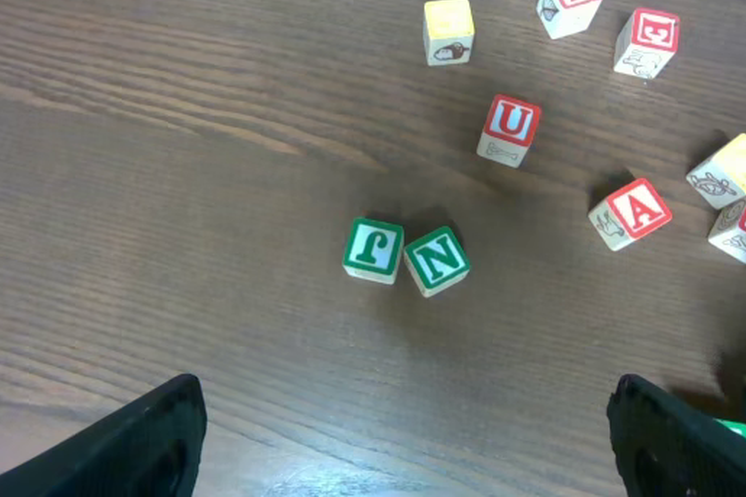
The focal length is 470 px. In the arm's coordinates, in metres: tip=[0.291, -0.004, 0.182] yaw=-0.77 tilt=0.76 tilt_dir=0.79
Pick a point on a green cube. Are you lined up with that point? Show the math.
Green cube: pixel (433, 255)
Where the gripper would land if lowered vertically: (396, 389)
Error right in the picture: about 0.020 m
Error up in the picture: about 0.073 m
Picture right, in the arm's axes = (cos(yaw), sin(yaw)) = (cos(-0.77), sin(-0.77)) = (0.718, -0.696)
Picture up, in the arm's axes = (-sin(yaw), cos(yaw)) = (0.696, 0.718)
Move = error right * picture right + error up * picture up = 0.020 * (0.718, -0.696) + 0.073 * (0.696, 0.718) = (0.065, 0.038) m
Target = tip + move = (0.291, -0.004) + (0.065, 0.038) = (0.356, 0.034) m
Distance to move = sqrt(0.065^2 + 0.038^2) = 0.075 m
Lined up (within 0.02 m)? 0.075 >= 0.02, so no
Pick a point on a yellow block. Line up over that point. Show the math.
Yellow block: pixel (449, 21)
Where the gripper would land if lowered vertically: (396, 389)
Error right in the picture: about 0.032 m
Error up in the picture: about 0.233 m
Picture right, in the arm's axes = (cos(yaw), sin(yaw)) = (cos(-0.77), sin(-0.77)) = (0.718, -0.696)
Picture up, in the arm's axes = (-sin(yaw), cos(yaw)) = (0.696, 0.718)
Move = error right * picture right + error up * picture up = 0.032 * (0.718, -0.696) + 0.233 * (0.696, 0.718) = (0.185, 0.145) m
Target = tip + move = (0.291, -0.004) + (0.185, 0.145) = (0.476, 0.141) m
Distance to move = sqrt(0.185^2 + 0.145^2) = 0.235 m
Lined up to begin with (within 0.02 m)? 0.235 >= 0.02, so no
